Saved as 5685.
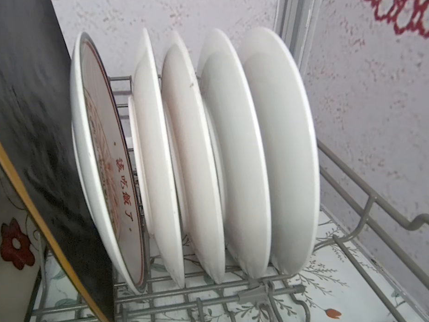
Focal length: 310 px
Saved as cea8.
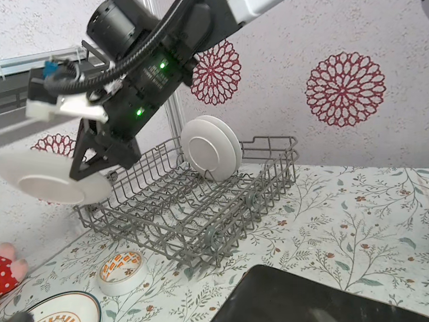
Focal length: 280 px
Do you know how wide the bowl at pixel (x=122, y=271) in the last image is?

about 3.6 inches

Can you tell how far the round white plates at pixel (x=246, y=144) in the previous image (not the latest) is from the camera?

about 6.5 inches

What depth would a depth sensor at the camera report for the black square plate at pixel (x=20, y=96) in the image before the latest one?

about 6.4 inches

